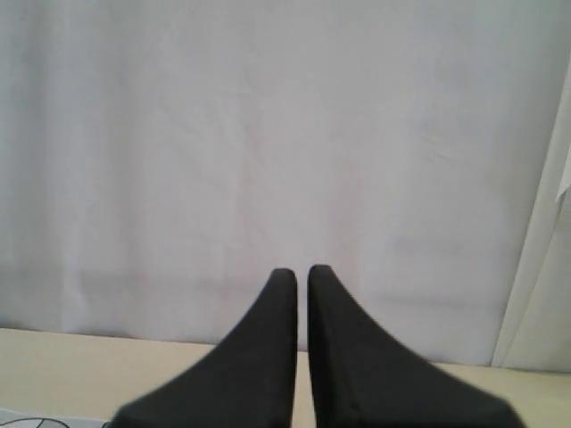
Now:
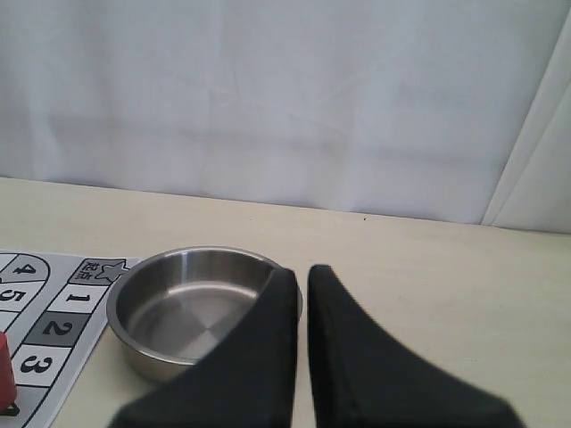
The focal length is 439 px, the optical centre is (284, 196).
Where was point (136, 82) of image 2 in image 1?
[161, 241]
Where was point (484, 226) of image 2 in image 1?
[495, 367]
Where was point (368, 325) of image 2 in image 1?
on the gripper
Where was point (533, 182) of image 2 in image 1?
[535, 324]
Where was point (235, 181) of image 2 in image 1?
hidden
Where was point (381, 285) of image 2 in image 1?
out of view
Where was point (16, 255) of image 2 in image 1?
[41, 421]
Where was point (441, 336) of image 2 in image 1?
out of view
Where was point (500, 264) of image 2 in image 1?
hidden
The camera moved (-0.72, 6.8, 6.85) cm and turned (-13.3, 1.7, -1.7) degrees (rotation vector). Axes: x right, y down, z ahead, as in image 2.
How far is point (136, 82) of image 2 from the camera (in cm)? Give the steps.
Same point in image 1: (161, 241)
Lens distortion: small
Without the rotation = (161, 241) rotated by (13.3, -1.7, 1.7) degrees = (146, 135)
Shift in y = 135 - 82 = 53 px
Pixels from centre = 135 - 196 = -61 px
Depth = (focal length * move down - pixels from centre * move ahead) / shift = (439 * 6.8 - (-61) * 6.85) / 53 = (2985.2 - (-417.85)) / 53 = 3403.05 / 53 = 64.2 cm
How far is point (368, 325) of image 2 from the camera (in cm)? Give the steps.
Same point in image 1: it moves with the camera, so can't triangulate
Depth by eye ≈ 8.4 cm
